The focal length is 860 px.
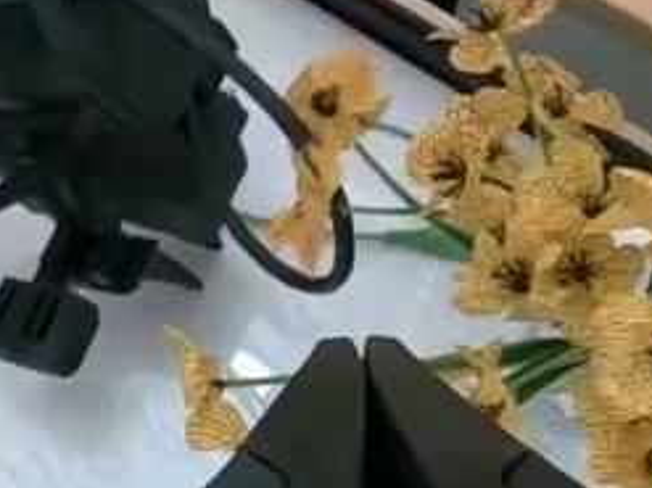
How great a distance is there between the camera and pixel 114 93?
27.2 centimetres

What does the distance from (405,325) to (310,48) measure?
184mm

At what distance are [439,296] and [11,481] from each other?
9.60 inches

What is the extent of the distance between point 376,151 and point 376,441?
1.397 ft

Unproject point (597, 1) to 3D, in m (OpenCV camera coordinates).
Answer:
(0.167, -0.150, 0.534)

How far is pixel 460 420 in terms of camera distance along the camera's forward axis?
0.08m

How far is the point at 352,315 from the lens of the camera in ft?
1.54

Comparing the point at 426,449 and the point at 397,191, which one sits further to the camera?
the point at 397,191

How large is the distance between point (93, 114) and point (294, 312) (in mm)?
209

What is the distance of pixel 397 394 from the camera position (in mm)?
87

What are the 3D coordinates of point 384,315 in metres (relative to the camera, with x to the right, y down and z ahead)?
(0.031, 0.039, 0.471)

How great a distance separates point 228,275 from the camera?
1.543ft

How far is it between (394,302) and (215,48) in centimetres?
22.8

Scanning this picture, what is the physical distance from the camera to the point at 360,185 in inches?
19.58

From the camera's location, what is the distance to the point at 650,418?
21.2cm

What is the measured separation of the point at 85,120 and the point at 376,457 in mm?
229

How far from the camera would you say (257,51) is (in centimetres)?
52.7

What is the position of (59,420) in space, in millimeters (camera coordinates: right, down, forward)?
(-138, 91, 433)

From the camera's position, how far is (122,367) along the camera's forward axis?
446mm
